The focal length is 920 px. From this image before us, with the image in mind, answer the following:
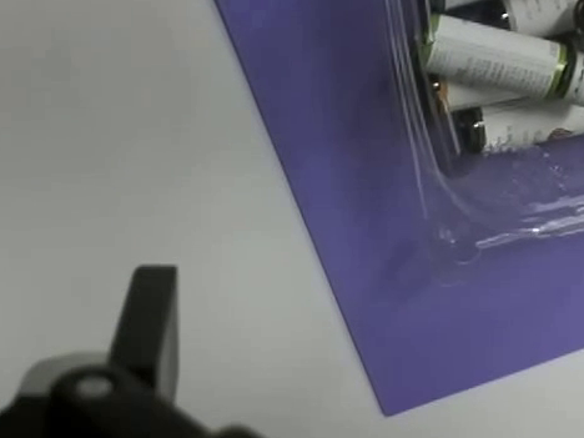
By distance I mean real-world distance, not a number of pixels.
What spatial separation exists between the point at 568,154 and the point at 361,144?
10.2 cm

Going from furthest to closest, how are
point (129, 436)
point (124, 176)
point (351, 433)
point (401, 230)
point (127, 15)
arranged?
point (351, 433) > point (401, 230) > point (124, 176) > point (127, 15) > point (129, 436)

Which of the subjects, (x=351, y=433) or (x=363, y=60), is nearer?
(x=363, y=60)

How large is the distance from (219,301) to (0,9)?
0.175 metres

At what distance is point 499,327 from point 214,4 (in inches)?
9.04

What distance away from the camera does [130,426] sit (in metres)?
0.107

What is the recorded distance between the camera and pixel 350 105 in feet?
1.378

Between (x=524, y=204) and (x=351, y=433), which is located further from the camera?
(x=351, y=433)

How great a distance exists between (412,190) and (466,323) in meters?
0.087

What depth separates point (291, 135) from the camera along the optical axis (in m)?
0.423

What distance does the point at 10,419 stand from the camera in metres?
0.116

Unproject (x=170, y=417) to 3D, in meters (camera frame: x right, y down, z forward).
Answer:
(-0.015, 0.024, 0.109)

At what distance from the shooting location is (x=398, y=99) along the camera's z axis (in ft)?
1.380

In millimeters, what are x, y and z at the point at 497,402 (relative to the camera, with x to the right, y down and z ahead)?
(113, 101, 514)

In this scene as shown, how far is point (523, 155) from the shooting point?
1.452ft

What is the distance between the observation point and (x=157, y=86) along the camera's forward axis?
0.405 m

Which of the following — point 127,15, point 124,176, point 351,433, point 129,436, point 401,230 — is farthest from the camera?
point 351,433

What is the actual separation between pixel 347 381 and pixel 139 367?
0.379m

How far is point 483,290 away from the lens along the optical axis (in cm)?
47.8

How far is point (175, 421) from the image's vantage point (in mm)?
108

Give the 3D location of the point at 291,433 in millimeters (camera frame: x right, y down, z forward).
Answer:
(-1, 118, 506)

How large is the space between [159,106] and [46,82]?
1.98 inches
